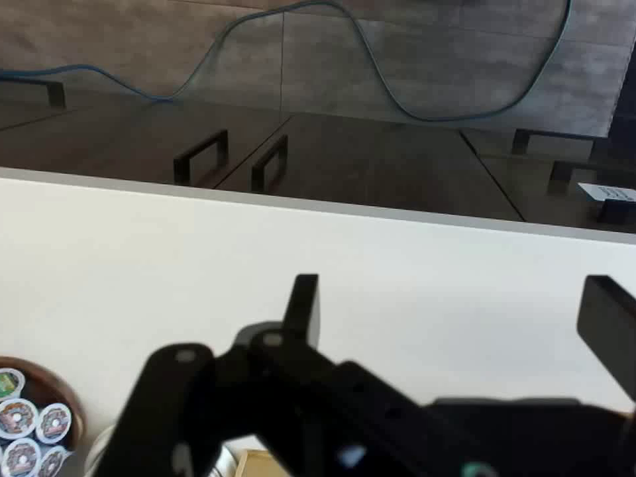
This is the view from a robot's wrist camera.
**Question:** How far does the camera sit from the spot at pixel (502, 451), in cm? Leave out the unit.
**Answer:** 8.1

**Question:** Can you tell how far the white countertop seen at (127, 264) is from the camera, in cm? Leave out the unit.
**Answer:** 62.9

